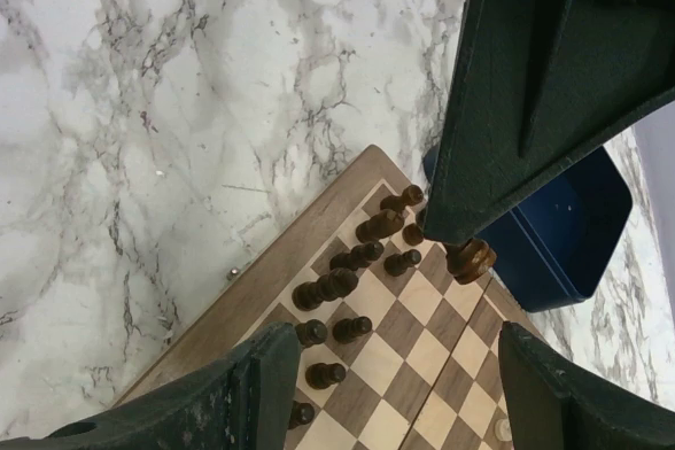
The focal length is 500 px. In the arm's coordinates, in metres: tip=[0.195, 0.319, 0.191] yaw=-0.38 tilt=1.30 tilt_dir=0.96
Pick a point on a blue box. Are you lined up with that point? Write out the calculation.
Blue box: at (571, 217)
Spot straight below the gripper: (204, 387)
Gap right in the picture ≈ 0.364 m
Gap up in the picture ≈ 0.209 m
Picture right, in the arm's axes = (cos(yaw), sin(yaw)) = (cos(-0.38), sin(-0.38)) = (0.929, -0.371)
Picture up, in the arm's axes = (-sin(yaw), cos(yaw)) = (0.371, 0.929)
Move = gap right × picture right + gap up × picture up = 0.364 × (0.929, -0.371) + 0.209 × (0.371, 0.929) = (0.416, 0.059) m
Target = tip + move = (0.195, 0.319) + (0.416, 0.059) = (0.611, 0.378) m
Distance to move = √(0.416² + 0.059²) = 0.420 m
Lined up (within 0.02 m)? 0.420 ≥ 0.02, so no
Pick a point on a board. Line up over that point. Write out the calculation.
Board: at (436, 317)
Spot straight below the gripper: (204, 387)
Gap right in the picture ≈ 0.147 m
Gap up in the picture ≈ 0.058 m
Picture right, in the arm's axes = (cos(yaw), sin(yaw)) = (cos(-0.38), sin(-0.38)) = (0.929, -0.371)
Picture up, in the arm's axes = (-sin(yaw), cos(yaw)) = (0.371, 0.929)
Move = gap right × picture right + gap up × picture up = 0.147 × (0.929, -0.371) + 0.058 × (0.371, 0.929) = (0.158, -0.001) m
Target = tip + move = (0.195, 0.319) + (0.158, -0.001) = (0.353, 0.318) m
Distance to move = √(0.158² + (-0.001)²) = 0.158 m
Already lined up (within 0.02 m)? 0.158 ≥ 0.02, so no
